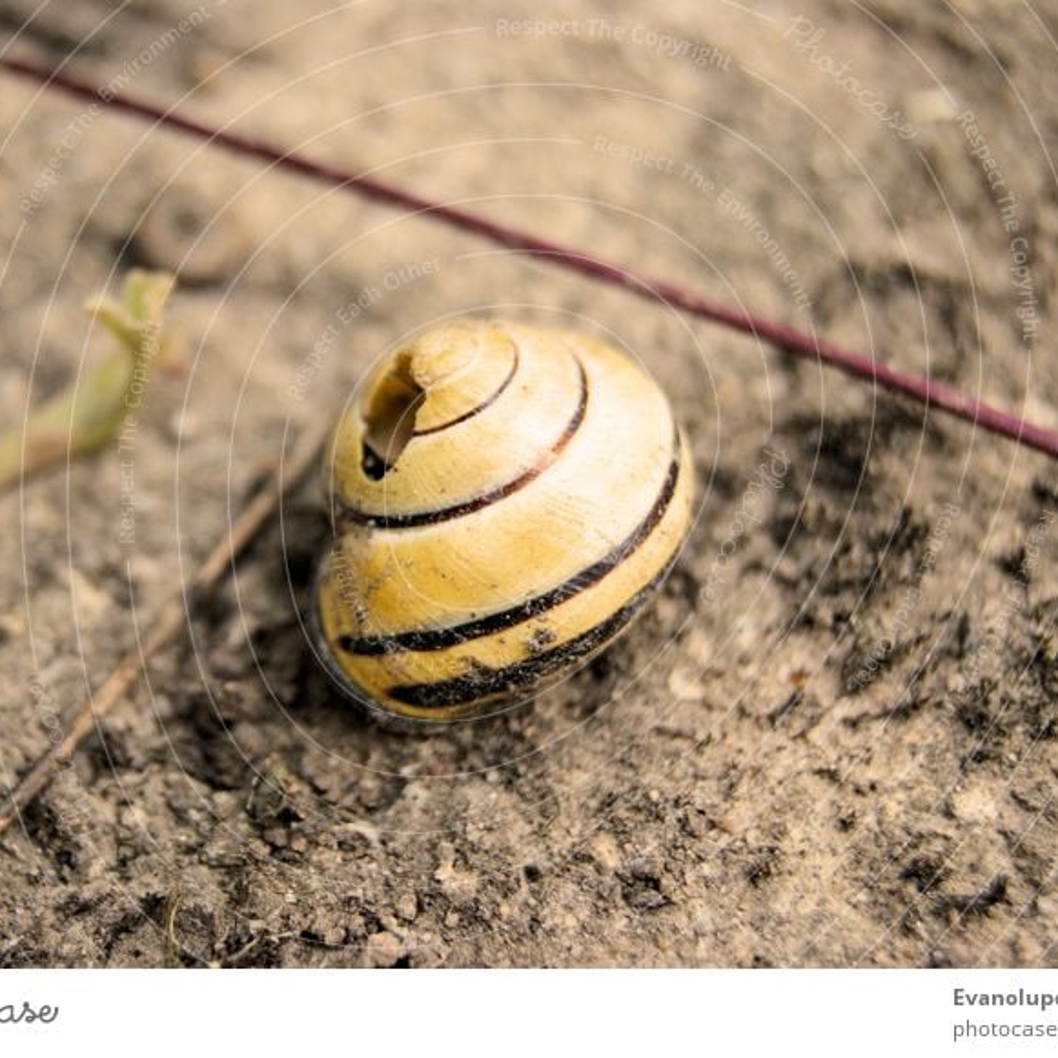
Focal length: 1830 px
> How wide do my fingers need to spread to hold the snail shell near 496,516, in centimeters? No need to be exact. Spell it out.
two centimetres
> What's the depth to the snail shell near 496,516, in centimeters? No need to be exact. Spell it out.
eight centimetres
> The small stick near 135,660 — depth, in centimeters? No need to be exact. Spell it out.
ten centimetres
